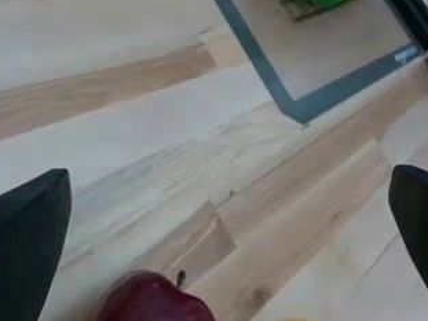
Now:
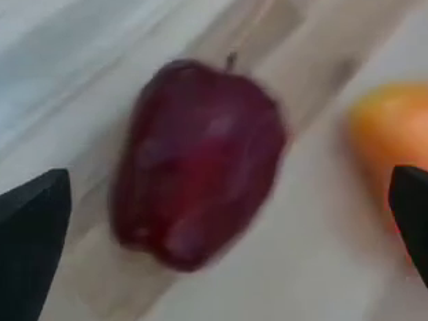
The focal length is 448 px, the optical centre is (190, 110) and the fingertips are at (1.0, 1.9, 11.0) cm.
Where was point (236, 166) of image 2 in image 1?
out of view
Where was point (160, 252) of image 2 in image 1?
out of view
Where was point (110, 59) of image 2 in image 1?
[83, 250]
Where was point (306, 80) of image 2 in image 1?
[229, 301]
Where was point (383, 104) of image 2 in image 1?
out of view
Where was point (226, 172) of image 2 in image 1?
out of view
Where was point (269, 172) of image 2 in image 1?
out of view
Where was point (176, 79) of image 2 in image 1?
[141, 289]
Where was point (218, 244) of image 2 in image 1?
out of view
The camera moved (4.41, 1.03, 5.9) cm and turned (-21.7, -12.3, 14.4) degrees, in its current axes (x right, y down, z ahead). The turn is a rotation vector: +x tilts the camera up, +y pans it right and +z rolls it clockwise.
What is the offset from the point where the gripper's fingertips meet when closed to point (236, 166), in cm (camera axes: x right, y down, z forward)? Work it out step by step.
Match in image 1: out of view, so can't triangulate
Estimated depth: about 16.3 cm
Right of the camera = (x - centre x) * depth / focal length = (236 - 190) * 16.3 / 448 = 1.7 cm
Down from the camera = (y - centre y) * depth / focal length = (166 - 110) * 16.3 / 448 = 2.0 cm
From the fingertips = (right, down, depth) - fingertips = (1.7, 2.0, 16.3) - (1.0, 1.9, 11.0) = (0.7, 0.1, 5.3) cm
Between the fingers? no
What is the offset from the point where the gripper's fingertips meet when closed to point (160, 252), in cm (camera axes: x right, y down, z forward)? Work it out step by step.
Match in image 1: out of view, so can't triangulate
Estimated depth: about 16.8 cm
Right of the camera = (x - centre x) * depth / focal length = (160 - 190) * 16.8 / 448 = -1.1 cm
Down from the camera = (y - centre y) * depth / focal length = (252 - 110) * 16.8 / 448 = 5.3 cm
From the fingertips = (right, down, depth) - fingertips = (-1.1, 5.3, 16.8) - (1.0, 1.9, 11.0) = (-2.1, 3.4, 5.8) cm
Between the fingers? no
